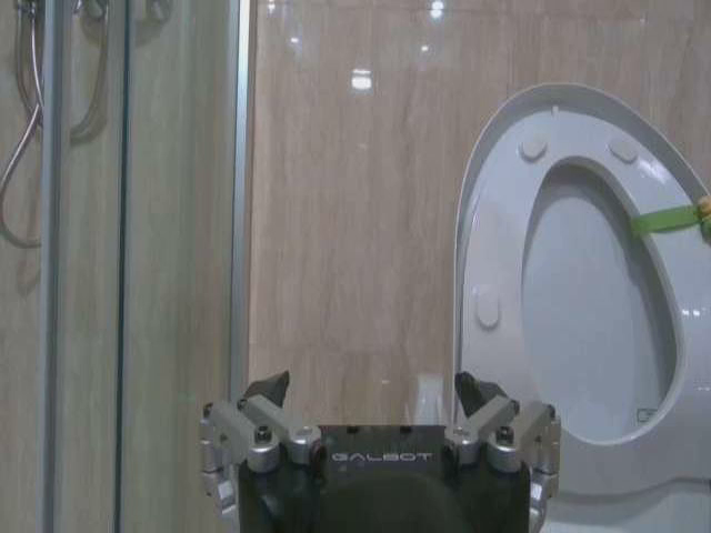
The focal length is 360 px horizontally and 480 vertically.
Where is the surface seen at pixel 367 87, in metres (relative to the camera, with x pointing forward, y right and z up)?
(0.828, 0.021, 0.314)

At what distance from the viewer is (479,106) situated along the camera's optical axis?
2.677 feet

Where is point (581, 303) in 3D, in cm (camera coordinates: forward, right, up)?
(53.8, 34.0, -4.1)

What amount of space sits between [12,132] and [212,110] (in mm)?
511

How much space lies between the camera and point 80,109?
792 mm

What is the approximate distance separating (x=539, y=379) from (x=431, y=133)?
473 millimetres

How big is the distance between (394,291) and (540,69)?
504 mm

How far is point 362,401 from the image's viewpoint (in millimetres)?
814

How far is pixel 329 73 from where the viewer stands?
0.833 m

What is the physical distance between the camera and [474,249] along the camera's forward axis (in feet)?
1.649

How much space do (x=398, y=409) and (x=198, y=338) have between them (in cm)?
44.0

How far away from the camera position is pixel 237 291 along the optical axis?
80.4cm

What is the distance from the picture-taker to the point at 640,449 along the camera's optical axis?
0.457 meters

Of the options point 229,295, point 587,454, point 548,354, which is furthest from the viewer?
point 229,295

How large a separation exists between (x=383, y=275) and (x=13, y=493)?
0.933 m

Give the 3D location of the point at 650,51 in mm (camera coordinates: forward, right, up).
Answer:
(799, 662, 366)

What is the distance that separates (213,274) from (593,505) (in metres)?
0.716

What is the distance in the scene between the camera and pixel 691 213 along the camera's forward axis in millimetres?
493

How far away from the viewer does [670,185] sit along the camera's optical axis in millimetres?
508

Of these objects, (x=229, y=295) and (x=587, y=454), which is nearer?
(x=587, y=454)

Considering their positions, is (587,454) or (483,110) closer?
(587,454)

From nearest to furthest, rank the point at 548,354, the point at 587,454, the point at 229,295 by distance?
the point at 587,454
the point at 548,354
the point at 229,295

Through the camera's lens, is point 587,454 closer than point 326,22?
Yes
